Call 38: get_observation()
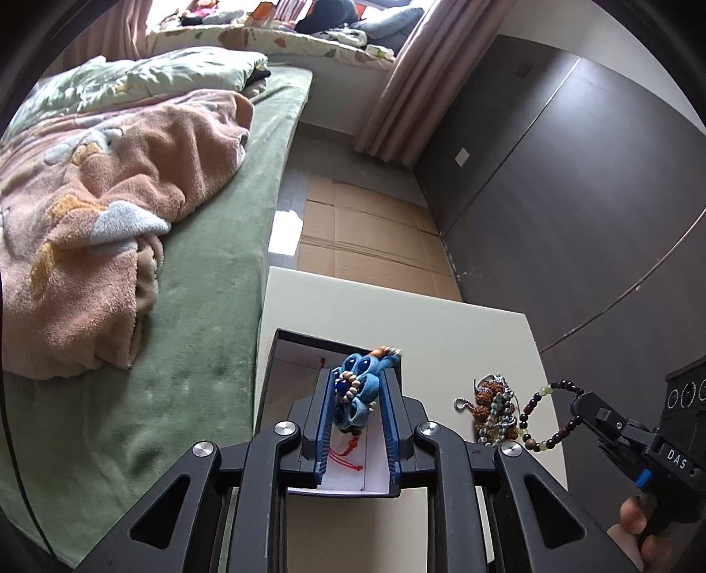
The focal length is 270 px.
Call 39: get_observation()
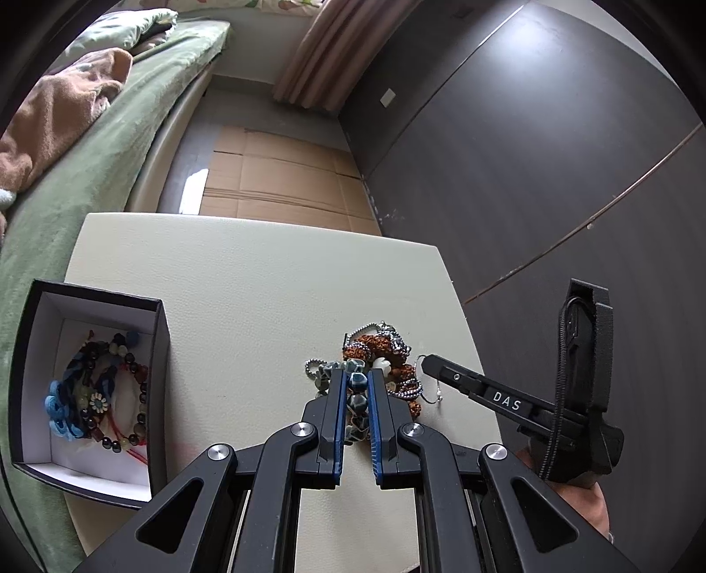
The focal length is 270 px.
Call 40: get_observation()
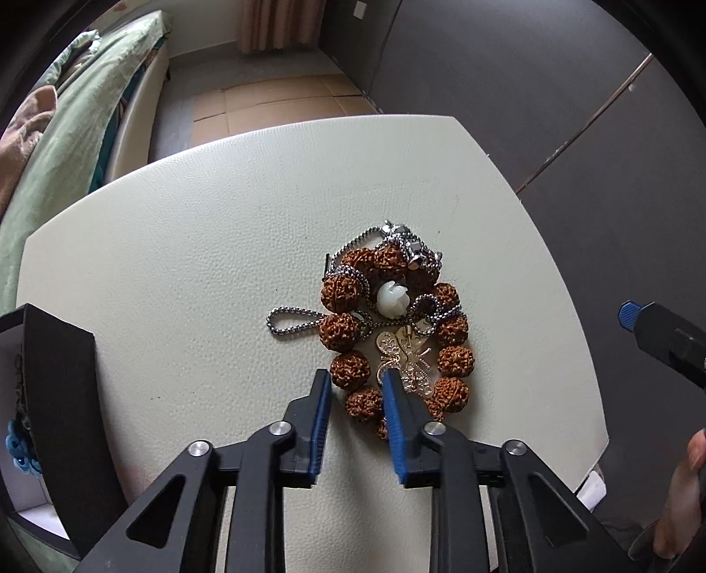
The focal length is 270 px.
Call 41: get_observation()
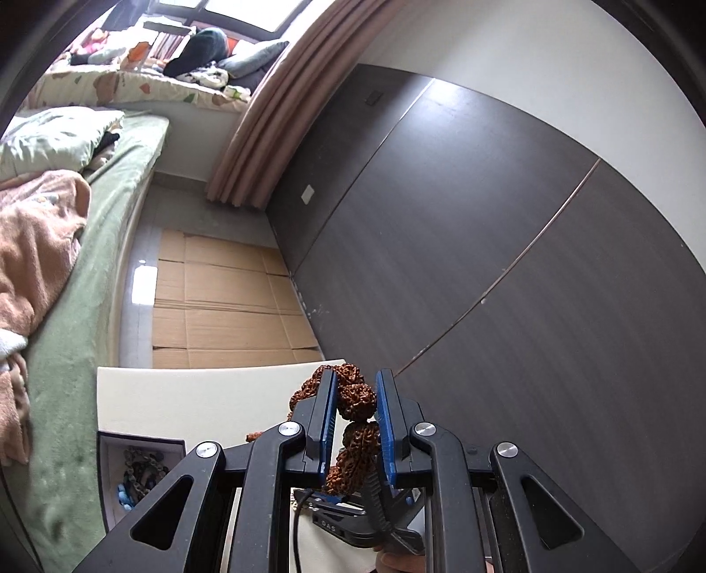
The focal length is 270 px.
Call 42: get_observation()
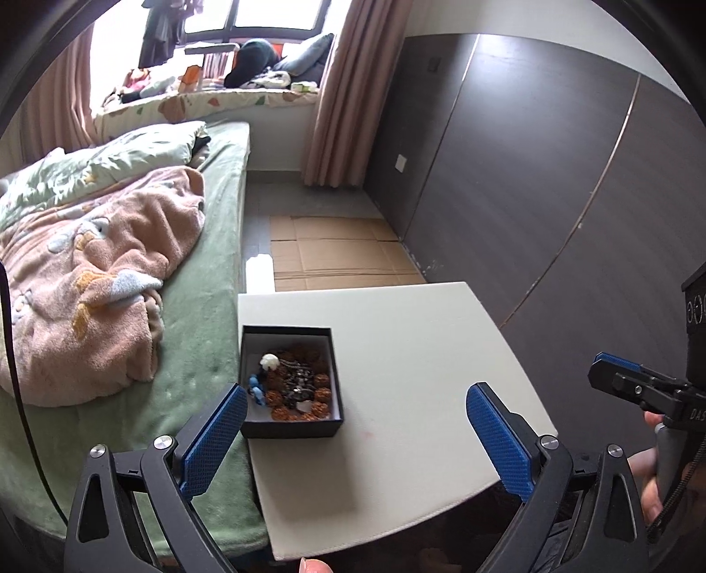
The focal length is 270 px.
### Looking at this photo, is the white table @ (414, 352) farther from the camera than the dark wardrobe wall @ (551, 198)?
No

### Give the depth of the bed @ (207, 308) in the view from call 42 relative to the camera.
35.8 centimetres

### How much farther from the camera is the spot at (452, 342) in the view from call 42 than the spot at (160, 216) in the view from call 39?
22.7 centimetres

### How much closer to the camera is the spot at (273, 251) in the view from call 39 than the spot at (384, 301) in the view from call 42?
20.8 centimetres

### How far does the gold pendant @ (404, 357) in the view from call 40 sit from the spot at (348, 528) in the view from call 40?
9.7 centimetres

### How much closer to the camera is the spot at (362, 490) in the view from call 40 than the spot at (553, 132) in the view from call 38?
52.6 centimetres

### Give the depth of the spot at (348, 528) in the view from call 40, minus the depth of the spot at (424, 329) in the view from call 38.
-22.3 centimetres

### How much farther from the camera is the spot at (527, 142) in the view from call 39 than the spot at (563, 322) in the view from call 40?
34.8 centimetres

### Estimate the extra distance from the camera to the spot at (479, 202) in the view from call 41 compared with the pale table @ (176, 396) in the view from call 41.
39.6 centimetres

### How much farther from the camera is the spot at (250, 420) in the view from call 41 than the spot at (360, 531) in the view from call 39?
17.5 centimetres

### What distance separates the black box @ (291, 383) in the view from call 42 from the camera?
29.3 centimetres

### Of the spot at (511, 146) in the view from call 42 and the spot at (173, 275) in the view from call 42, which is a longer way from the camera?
The spot at (511, 146) in the view from call 42

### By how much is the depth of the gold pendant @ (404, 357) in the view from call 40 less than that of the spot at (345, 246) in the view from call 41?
95.5 centimetres

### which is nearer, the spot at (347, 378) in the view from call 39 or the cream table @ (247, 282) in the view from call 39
The spot at (347, 378) in the view from call 39

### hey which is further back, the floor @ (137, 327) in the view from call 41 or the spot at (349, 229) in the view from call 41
The spot at (349, 229) in the view from call 41

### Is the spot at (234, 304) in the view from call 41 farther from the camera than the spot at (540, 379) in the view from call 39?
Yes

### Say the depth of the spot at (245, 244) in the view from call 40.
13.7 centimetres

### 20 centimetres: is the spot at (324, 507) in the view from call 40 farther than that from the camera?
No

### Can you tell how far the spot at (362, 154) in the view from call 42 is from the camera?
155.9 centimetres

